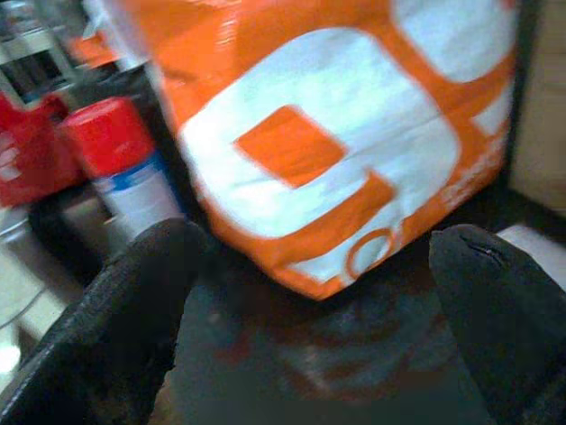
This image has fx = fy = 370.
> Work out whether the spray can near [123, 169] or the bag near [339, 142] is the more distant one.
spray can
> how far away is the desk near [357, 376] from the camera in this shot
In cm, please.
29.4
> Farther one, pixel [133, 96] or pixel [543, 372]?
pixel [133, 96]
> Which sits closer to the camera, pixel [43, 272] or pixel [408, 142], in this frame?
pixel [408, 142]
> Between pixel [387, 341] and pixel [33, 247], how much farther out is the latter in cm?
49.9
> Say how far pixel [387, 341] is from the desk near [357, 376]. In cm, please.
4.0
